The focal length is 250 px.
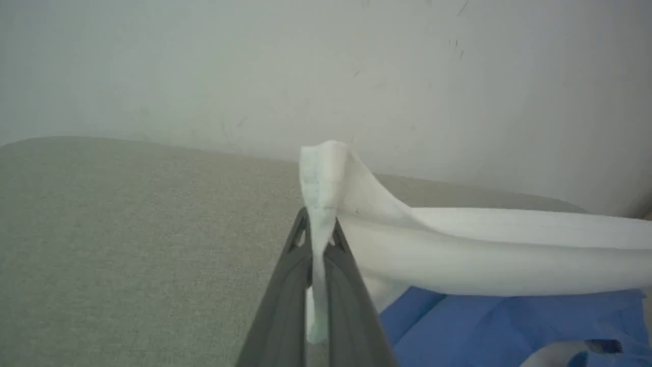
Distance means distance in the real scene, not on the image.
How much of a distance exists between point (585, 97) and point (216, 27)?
733 mm

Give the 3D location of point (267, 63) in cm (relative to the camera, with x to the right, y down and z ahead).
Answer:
(-9.5, -19.4, 42.6)

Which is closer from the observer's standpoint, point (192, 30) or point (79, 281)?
point (79, 281)

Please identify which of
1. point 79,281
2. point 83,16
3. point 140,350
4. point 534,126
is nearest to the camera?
point 140,350

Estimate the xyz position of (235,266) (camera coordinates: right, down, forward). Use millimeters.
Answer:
(-77, 79, 221)

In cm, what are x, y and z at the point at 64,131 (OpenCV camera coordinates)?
(-52.2, -9.2, 48.3)

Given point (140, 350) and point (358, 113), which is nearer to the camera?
point (140, 350)

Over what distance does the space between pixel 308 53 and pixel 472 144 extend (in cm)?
41.3

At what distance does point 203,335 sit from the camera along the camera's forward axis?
17.3 centimetres

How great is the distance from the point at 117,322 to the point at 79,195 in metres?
0.164

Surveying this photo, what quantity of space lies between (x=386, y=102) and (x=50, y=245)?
0.499 metres

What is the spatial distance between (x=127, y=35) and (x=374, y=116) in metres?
0.445

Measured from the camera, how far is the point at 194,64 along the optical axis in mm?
421

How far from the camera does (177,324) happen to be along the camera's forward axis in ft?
0.575

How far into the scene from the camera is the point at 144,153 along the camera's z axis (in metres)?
0.342

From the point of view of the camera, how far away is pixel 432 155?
57.4 cm

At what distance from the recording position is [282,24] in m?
0.389

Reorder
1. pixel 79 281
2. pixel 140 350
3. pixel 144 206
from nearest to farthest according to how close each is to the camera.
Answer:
pixel 140 350, pixel 79 281, pixel 144 206

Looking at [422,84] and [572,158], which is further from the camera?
[572,158]

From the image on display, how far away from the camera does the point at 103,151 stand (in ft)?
1.083

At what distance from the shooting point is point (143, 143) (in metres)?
0.363

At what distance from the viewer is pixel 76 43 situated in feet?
1.262

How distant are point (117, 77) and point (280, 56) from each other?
28.9 centimetres
